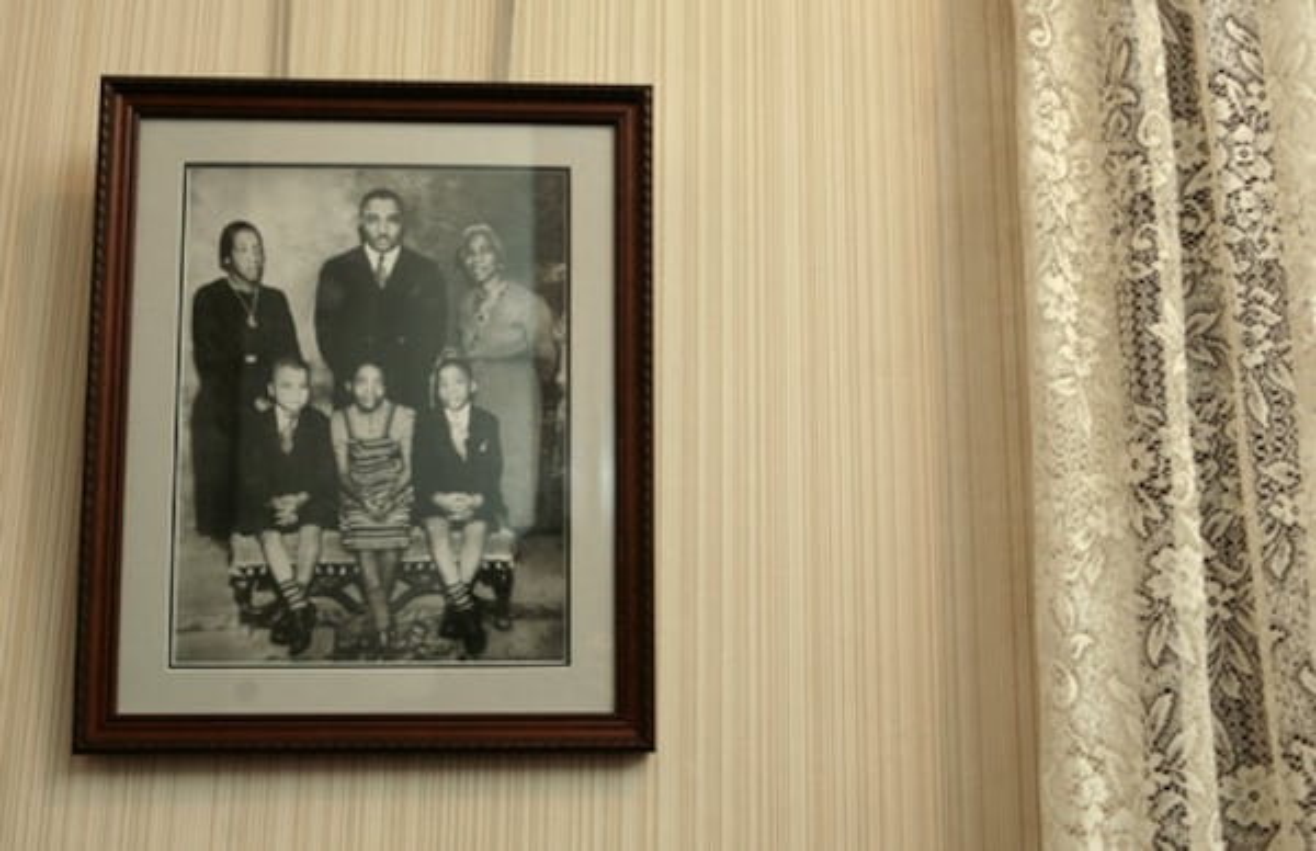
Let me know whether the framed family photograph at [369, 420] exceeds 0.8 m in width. no
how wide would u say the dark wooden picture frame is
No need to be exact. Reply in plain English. From the image, the width of the dark wooden picture frame is estimated at 0.4 m.
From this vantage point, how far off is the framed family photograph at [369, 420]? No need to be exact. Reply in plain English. The scene depth at the framed family photograph at [369, 420] is 1.5 m.
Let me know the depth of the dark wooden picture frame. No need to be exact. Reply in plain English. The depth of the dark wooden picture frame is 1.5 m.
